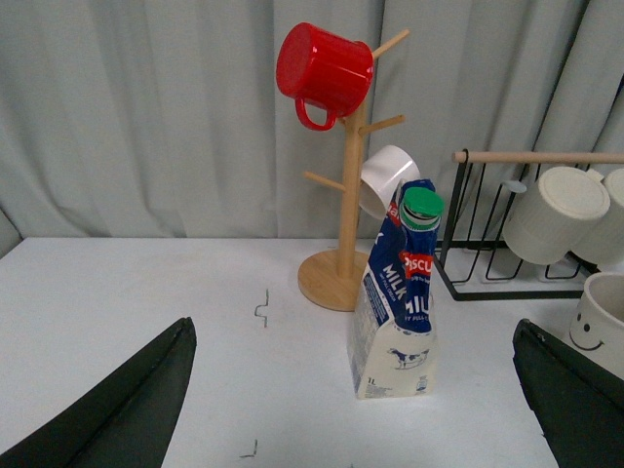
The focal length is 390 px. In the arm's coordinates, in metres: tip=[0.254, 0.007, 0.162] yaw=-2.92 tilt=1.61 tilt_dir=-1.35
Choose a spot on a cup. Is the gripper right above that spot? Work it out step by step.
Cup: at (566, 202)
Where the gripper would land: below the picture
Gap right in the picture ≈ 0.267 m
Gap up in the picture ≈ 0.302 m
Picture right, in the arm's axes = (cos(yaw), sin(yaw)) = (cos(-2.92), sin(-2.92)) = (-0.976, -0.220)
Picture up, in the arm's axes = (-sin(yaw), cos(yaw)) = (0.220, -0.976)
Move = gap right × picture right + gap up × picture up = 0.267 × (-0.976, -0.220) + 0.302 × (0.220, -0.976) = (-0.194, -0.353) m
Goal = tip + move = (0.254, 0.007) + (-0.194, -0.353) = (0.060, -0.346) m
Length of the move = √((-0.194)² + (-0.353)²) = 0.403 m
Lined up (within 0.02 m)? 0.403 ≥ 0.02, so no
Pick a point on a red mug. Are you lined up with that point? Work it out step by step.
Red mug: at (324, 72)
Where the gripper would land: below the picture
Gap right in the picture ≈ 0.001 m
Gap up in the picture ≈ 0.295 m
Picture right, in the arm's axes = (cos(yaw), sin(yaw)) = (cos(-2.92), sin(-2.92)) = (-0.976, -0.220)
Picture up, in the arm's axes = (-sin(yaw), cos(yaw)) = (0.220, -0.976)
Move = gap right × picture right + gap up × picture up = 0.001 × (-0.976, -0.220) + 0.295 × (0.220, -0.976) = (0.064, -0.288) m
Goal = tip + move = (0.254, 0.007) + (0.064, -0.288) = (0.318, -0.281) m
Length of the move = √(0.064² + (-0.288)²) = 0.295 m
Lined up (within 0.02 m)? 0.295 ≥ 0.02, so no
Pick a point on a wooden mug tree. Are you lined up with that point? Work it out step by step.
Wooden mug tree: at (330, 275)
Where the gripper would land: below the picture
Gap right in the picture ≈ 0.024 m
Gap up in the picture ≈ 0.364 m
Picture right, in the arm's axes = (cos(yaw), sin(yaw)) = (cos(-2.92), sin(-2.92)) = (-0.976, -0.220)
Picture up, in the arm's axes = (-sin(yaw), cos(yaw)) = (0.220, -0.976)
Move = gap right × picture right + gap up × picture up = 0.024 × (-0.976, -0.220) + 0.364 × (0.220, -0.976) = (0.057, -0.361) m
Goal = tip + move = (0.254, 0.007) + (0.057, -0.361) = (0.311, -0.354) m
Length of the move = √(0.057² + (-0.361)²) = 0.365 m
Lined up (within 0.02 m)? 0.365 ≥ 0.02, so no
